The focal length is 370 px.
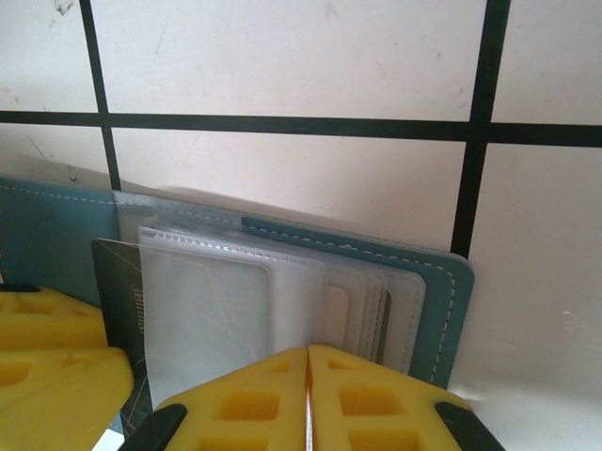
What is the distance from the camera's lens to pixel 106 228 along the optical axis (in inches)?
4.37

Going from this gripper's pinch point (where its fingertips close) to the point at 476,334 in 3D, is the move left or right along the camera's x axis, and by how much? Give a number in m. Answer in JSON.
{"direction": "right", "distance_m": 0.039}

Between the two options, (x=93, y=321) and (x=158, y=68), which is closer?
(x=158, y=68)

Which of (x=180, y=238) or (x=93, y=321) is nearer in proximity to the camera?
(x=180, y=238)

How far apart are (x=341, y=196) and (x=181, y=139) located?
0.047 m

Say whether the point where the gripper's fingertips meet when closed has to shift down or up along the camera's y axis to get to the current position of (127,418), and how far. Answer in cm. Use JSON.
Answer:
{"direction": "down", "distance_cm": 2.9}

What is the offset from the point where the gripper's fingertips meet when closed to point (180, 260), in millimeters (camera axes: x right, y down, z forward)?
(-33, -26, 3)

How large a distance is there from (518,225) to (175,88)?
0.287 ft

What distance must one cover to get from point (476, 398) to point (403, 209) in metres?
0.052

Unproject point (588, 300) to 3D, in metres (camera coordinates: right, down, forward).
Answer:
(0.059, 0.015, 0.076)

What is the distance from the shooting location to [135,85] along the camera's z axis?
0.100m

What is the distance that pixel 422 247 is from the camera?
0.279ft

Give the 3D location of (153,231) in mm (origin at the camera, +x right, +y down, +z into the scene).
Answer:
(-38, 1, 96)

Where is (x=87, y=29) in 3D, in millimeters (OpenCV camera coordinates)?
(-58, -54, 100)

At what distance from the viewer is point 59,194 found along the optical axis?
0.115 meters

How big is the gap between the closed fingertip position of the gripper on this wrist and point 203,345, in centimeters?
3.0

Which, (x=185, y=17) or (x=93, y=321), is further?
(x=93, y=321)

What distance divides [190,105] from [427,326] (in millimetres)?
80

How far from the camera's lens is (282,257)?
0.284 feet

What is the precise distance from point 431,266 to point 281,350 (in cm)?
4.2

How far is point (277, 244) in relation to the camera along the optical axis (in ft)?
0.303

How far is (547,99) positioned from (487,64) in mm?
13

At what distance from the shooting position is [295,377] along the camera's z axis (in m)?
0.073

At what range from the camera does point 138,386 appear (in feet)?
0.379

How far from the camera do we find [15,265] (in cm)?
13.5
